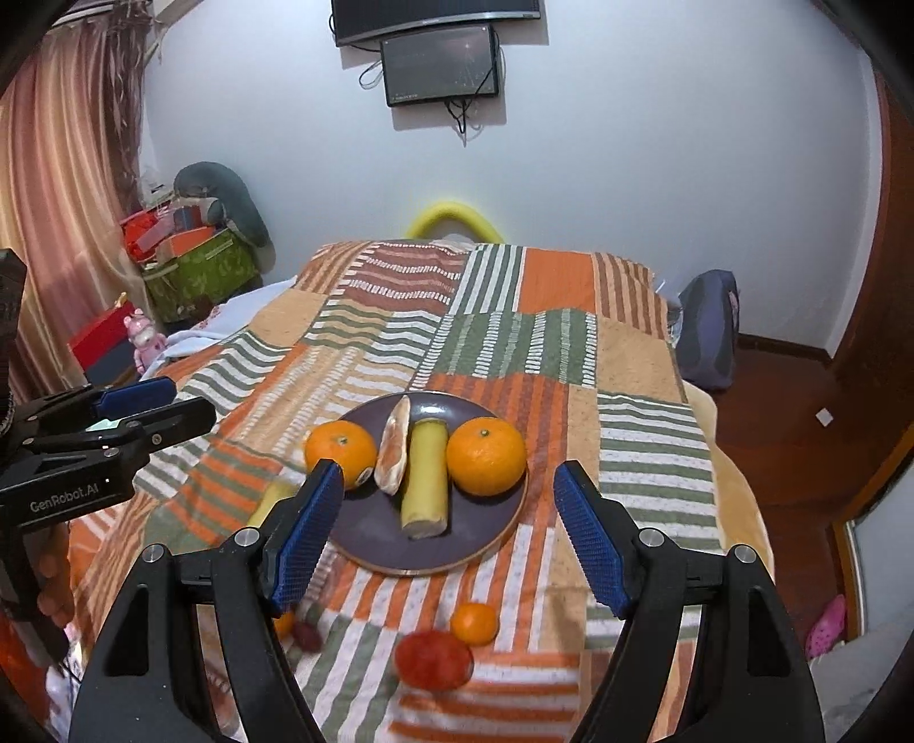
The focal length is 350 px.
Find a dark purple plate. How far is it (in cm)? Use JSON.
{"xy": [366, 535], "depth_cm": 26.2}
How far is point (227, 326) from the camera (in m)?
0.81
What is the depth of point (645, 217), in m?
1.08
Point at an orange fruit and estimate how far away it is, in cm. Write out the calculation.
Location: (486, 452)
Edge pixels: (446, 456), (526, 456)
Size in pixels = 526 - 446 = 80 px
Real size ≈ 6.4 cm
Distance = focal length * real size / size in pixels = 350 * 6.4 / 80 = 28.0 cm
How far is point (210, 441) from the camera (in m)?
0.34
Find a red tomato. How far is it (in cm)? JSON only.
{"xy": [429, 661], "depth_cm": 16.5}
